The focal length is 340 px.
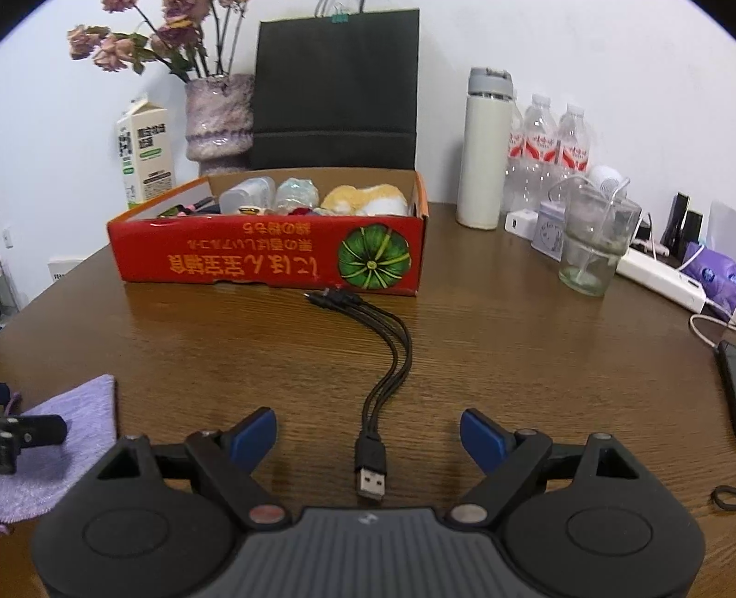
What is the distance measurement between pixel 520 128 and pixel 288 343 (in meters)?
0.50

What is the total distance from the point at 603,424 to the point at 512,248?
0.929 ft

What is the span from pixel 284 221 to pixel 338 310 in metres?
0.08

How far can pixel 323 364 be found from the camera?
8.44 inches

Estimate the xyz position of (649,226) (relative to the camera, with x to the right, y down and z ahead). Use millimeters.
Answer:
(532, -154, 483)

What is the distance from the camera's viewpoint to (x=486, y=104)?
0.38 meters

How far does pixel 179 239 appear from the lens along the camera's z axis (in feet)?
0.92

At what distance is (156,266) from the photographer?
0.986 ft

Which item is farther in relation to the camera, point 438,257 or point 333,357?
point 438,257

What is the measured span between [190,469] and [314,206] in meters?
0.38

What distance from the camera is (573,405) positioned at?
18.3cm

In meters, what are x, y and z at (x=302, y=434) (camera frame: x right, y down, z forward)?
(-0.034, 0.070, 0.167)

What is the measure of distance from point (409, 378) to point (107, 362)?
226 mm

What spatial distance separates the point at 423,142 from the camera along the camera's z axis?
1.806ft

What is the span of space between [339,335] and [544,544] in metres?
0.21

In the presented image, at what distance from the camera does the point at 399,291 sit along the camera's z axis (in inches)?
11.29

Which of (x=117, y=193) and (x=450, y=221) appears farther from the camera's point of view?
(x=117, y=193)

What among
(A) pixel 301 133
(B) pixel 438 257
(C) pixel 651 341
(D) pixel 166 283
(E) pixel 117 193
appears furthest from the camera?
(E) pixel 117 193

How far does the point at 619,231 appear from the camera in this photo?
10.47 inches

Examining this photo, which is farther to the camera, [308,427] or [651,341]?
[651,341]

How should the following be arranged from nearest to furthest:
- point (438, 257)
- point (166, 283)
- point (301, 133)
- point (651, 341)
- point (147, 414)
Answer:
point (147, 414) → point (651, 341) → point (166, 283) → point (438, 257) → point (301, 133)

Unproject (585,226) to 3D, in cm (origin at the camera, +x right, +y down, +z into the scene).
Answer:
(21.4, -7.7, 28.7)

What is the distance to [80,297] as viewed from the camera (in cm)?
29.5
